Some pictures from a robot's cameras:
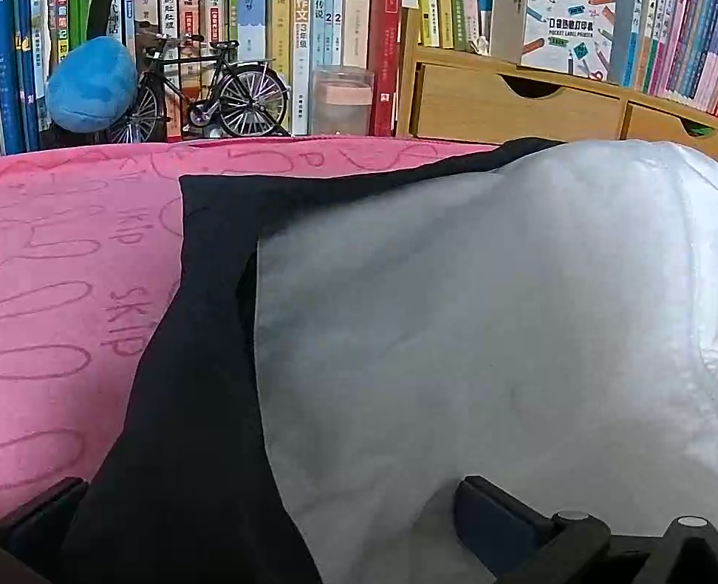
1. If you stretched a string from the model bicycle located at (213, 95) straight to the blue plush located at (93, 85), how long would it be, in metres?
Roughly 0.115 m
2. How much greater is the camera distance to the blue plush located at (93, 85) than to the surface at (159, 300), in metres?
Roughly 0.120 m
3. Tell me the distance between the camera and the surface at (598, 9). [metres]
Roughly 0.462 m
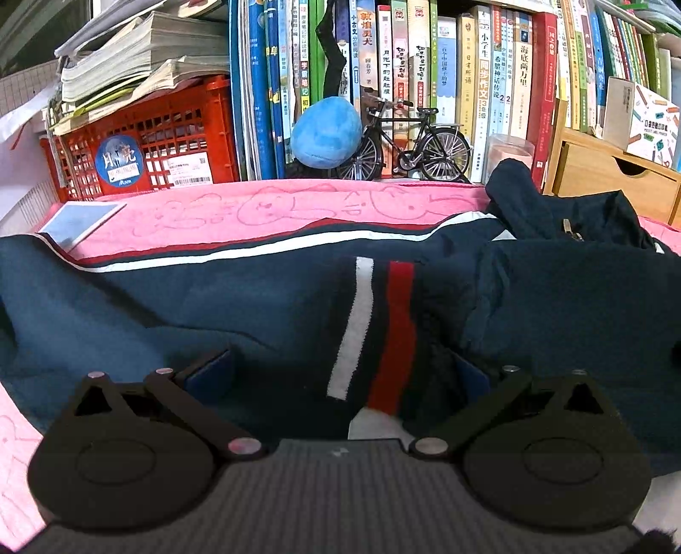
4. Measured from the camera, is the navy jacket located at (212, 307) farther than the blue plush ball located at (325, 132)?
No
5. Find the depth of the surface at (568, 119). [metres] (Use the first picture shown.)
Roughly 0.505 m
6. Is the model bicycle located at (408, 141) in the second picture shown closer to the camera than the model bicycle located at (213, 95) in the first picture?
Yes
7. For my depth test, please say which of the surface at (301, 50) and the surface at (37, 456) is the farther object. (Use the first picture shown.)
The surface at (301, 50)
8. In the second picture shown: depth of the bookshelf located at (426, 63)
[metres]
Roughly 0.282 m
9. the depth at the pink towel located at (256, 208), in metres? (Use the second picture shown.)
Roughly 0.291 m
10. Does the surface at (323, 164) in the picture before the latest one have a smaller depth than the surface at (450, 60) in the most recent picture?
No
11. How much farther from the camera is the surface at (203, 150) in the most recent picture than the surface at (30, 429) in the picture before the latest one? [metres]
0.155 m
